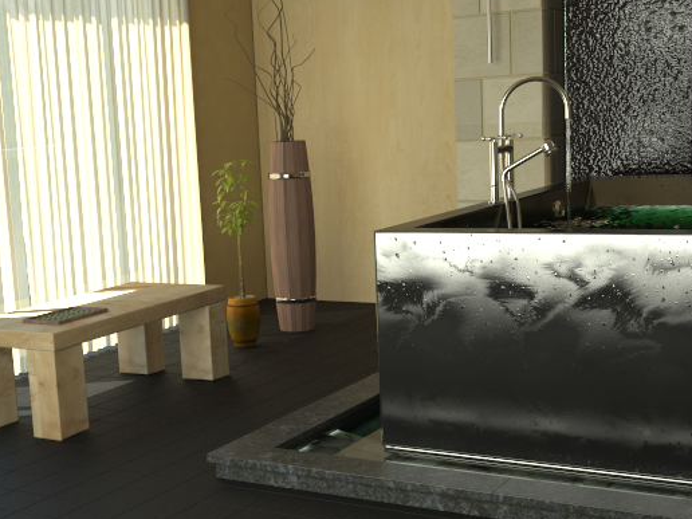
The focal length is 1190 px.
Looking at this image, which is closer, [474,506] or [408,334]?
[474,506]

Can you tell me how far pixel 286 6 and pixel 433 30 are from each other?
94 centimetres

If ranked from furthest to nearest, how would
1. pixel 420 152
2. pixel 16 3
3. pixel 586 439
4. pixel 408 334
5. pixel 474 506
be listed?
pixel 420 152
pixel 16 3
pixel 408 334
pixel 586 439
pixel 474 506

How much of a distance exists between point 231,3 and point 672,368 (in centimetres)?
417

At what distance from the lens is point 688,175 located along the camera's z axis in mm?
5407

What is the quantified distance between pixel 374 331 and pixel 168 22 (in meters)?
1.96

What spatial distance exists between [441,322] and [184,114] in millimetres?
3085

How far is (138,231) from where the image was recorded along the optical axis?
6089 millimetres

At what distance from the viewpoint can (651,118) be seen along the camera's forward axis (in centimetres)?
575

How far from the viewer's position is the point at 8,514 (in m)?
3.46

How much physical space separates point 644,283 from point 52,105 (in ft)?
10.2

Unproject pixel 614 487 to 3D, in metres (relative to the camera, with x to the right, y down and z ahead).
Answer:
(0.77, 0.66, 3.51)

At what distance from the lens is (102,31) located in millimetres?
5805

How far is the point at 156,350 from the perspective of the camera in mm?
5303

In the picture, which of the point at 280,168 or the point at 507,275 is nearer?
the point at 507,275

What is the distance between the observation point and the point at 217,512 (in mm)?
3422

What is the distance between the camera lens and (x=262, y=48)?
7.04 metres

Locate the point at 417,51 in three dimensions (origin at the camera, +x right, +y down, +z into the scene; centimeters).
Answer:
(38, -113, 659)

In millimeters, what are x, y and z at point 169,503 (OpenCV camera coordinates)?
(-529, 734, 3517)

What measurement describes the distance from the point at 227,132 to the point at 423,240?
3325 millimetres

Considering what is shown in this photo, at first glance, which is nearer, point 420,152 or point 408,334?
point 408,334

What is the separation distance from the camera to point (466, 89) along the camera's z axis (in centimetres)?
614

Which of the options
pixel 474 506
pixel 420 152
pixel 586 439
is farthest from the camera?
pixel 420 152
